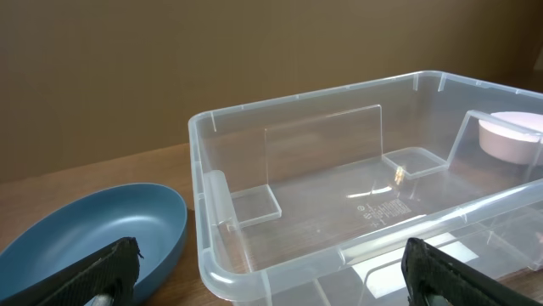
1. So how far is the spot at (159, 243) from the spot at (489, 21), in centimeters? Format: JSON
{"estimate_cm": 92.5}
2. Distance of the spot at (44, 144) relative to the spot at (385, 60), in centimeters? Format: JSON
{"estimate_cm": 76.5}
3. Compute the norm of the vector from the spot at (365, 60) to the spot at (54, 269). [centimeters] Format: JSON
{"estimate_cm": 68.7}
4. Can you tell me which is farther away, the spot at (159, 243) or the spot at (38, 24)? Format: JSON
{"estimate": "spot at (38, 24)"}
5. Could you estimate how far the spot at (54, 269) is from the camera, in centimeters? Format: JSON
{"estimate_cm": 32.2}
6. Out of the spot at (44, 144) and the spot at (365, 60), which is closer in? Format: JSON
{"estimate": "spot at (44, 144)"}
